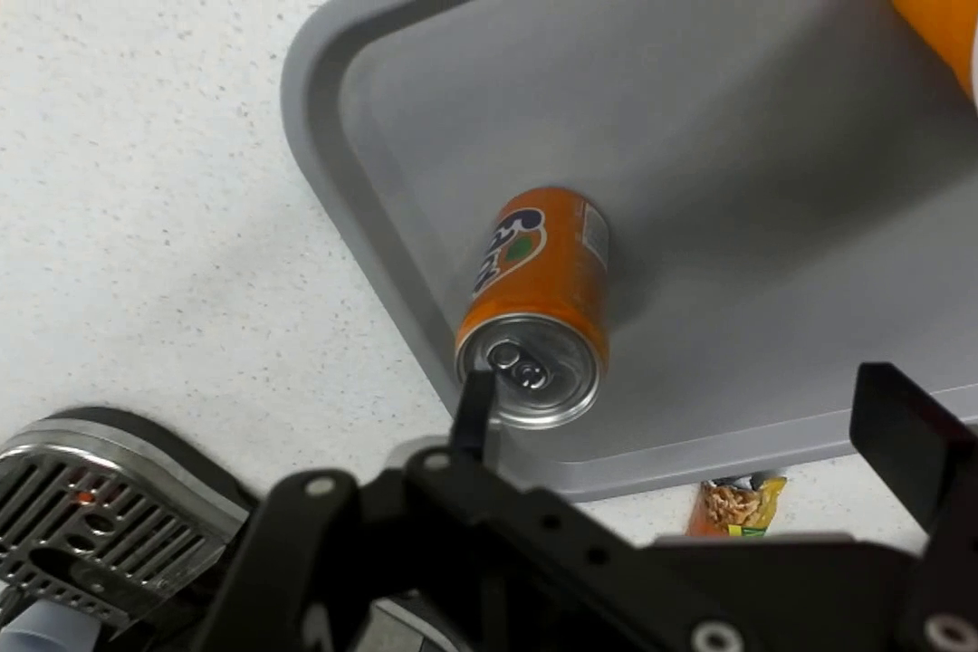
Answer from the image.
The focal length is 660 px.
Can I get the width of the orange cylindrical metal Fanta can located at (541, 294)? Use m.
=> The true width of the orange cylindrical metal Fanta can located at (541, 294) is 0.053 m.
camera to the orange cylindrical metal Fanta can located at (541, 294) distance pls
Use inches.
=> The orange cylindrical metal Fanta can located at (541, 294) sits 9.0 in from the camera.
